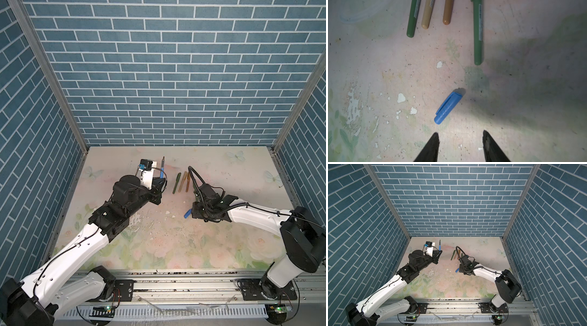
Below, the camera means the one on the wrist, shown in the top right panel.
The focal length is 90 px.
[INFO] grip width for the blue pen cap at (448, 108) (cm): 2
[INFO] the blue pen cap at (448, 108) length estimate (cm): 6
